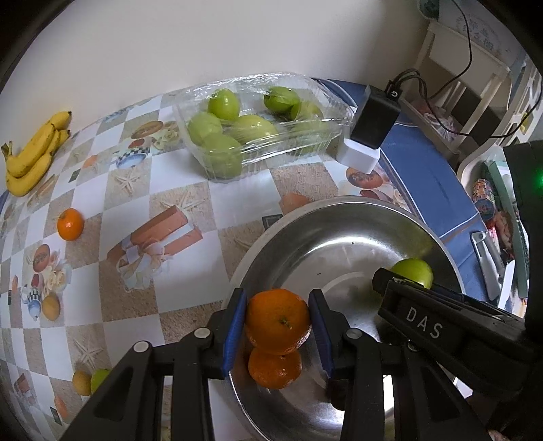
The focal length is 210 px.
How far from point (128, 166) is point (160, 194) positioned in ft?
0.26

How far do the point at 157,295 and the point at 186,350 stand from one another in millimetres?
111

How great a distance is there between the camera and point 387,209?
172 millimetres

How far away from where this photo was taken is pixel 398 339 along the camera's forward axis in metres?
0.14

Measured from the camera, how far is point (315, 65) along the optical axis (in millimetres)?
320

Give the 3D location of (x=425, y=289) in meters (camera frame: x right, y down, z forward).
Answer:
(0.071, 0.024, 0.078)

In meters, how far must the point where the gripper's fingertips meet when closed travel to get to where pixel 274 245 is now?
0.04

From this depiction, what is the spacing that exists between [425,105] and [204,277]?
601 millimetres

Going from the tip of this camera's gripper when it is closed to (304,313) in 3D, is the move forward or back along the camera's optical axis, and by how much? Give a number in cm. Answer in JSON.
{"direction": "back", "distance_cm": 2.5}

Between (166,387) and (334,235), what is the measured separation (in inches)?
7.74

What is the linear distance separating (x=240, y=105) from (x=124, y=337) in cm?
30.7

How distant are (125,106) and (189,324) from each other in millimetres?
406

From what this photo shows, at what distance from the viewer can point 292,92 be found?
233 mm

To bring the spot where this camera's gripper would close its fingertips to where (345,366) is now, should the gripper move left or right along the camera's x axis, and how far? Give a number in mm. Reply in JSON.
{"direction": "right", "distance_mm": 25}

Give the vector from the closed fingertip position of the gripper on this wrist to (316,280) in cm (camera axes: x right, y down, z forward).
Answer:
(3.4, 0.0, 3.9)

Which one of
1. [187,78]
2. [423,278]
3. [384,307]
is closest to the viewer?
[384,307]

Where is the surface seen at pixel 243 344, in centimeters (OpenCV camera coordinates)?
(-2.2, 7.3, 13.0)

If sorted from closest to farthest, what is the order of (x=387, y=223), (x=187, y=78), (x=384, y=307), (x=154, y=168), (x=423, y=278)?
(x=384, y=307)
(x=423, y=278)
(x=387, y=223)
(x=154, y=168)
(x=187, y=78)

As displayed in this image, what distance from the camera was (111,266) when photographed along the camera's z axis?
15.4cm

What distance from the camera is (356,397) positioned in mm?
43

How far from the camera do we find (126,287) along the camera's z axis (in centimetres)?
14.8

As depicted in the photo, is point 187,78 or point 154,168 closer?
point 154,168

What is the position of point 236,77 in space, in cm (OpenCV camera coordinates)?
(-4.9, -20.8, 20.7)

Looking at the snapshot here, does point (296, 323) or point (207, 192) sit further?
point (207, 192)

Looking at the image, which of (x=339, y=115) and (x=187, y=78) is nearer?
(x=339, y=115)

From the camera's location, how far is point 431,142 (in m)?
0.31

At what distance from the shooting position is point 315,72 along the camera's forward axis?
33.4cm
